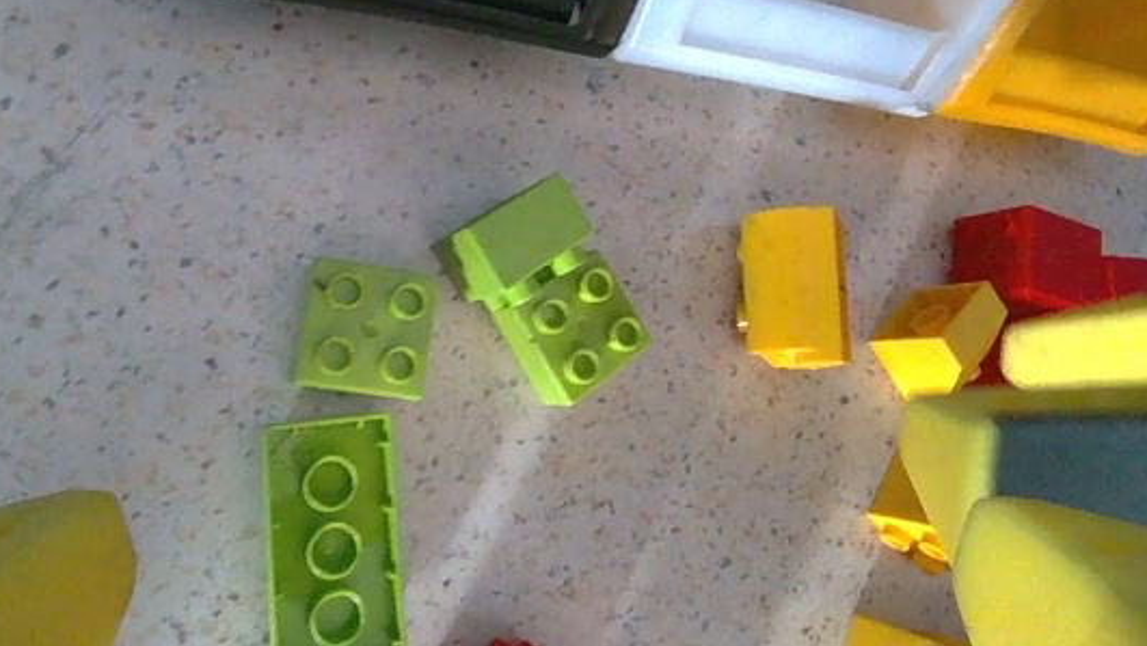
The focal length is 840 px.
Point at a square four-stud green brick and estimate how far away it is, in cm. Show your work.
Pixel: (368, 329)
Edge pixels: (356, 394), (375, 265)
Size in pixels = sqrt((375 - 356)^2 + (394 - 265)^2) = 130 px
Physical size ≈ 3.2 cm
Depth = focal length * physical size / size in pixels = 840 * 3.2 / 130 = 20.7 cm
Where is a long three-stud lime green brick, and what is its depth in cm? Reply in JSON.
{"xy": [331, 556], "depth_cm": 20.5}
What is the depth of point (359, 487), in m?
0.211
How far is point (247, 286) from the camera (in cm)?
21.8
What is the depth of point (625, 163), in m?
0.268
